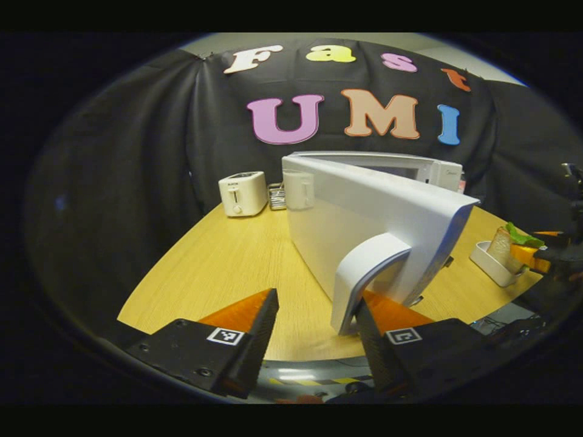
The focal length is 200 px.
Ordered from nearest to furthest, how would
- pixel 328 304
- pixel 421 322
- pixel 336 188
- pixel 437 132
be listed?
pixel 421 322 → pixel 336 188 → pixel 328 304 → pixel 437 132

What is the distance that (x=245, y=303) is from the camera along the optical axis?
115 millimetres

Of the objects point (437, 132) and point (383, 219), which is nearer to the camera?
point (383, 219)

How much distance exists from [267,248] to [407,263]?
13.85 inches

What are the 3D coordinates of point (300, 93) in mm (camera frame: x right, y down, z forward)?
(18, -589, 645)

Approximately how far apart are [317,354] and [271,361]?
5.5cm

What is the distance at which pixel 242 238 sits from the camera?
0.484m

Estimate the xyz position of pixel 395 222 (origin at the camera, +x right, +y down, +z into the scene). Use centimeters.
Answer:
(6.3, 0.2, 10.6)

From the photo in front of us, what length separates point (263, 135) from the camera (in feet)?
2.436

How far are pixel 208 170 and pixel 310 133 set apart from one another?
490 mm

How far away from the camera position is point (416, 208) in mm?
88

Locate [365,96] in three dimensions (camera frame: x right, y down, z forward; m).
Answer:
(0.286, -0.587, 0.619)

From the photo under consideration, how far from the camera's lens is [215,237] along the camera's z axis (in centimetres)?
49.2

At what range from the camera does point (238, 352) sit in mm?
63

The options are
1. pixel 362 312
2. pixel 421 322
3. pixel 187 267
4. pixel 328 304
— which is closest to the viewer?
pixel 421 322

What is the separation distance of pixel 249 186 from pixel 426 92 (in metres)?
0.904

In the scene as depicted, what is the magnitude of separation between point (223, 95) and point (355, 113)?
1.898 feet

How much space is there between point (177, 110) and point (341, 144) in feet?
2.512

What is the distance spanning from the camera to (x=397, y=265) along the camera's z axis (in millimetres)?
107

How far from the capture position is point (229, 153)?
2.563 ft

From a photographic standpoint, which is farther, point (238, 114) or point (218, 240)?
point (238, 114)

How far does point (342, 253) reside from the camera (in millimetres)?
186

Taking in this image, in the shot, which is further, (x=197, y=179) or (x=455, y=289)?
(x=197, y=179)
